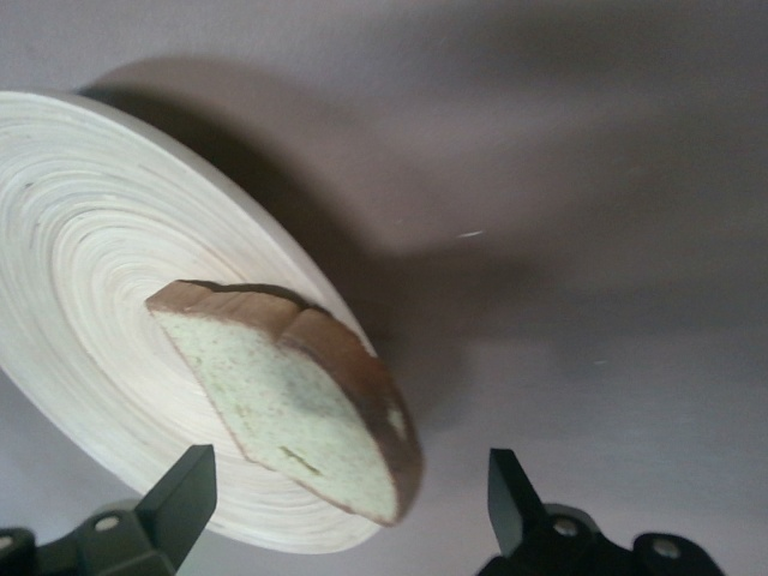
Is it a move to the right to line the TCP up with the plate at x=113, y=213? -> No
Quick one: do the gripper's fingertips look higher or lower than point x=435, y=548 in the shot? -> Higher
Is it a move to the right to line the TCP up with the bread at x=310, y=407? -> No
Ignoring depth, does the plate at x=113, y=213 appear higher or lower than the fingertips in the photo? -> Higher
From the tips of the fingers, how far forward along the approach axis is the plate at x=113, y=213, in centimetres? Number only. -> 7.3
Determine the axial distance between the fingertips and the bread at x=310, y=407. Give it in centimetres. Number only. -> 2.6
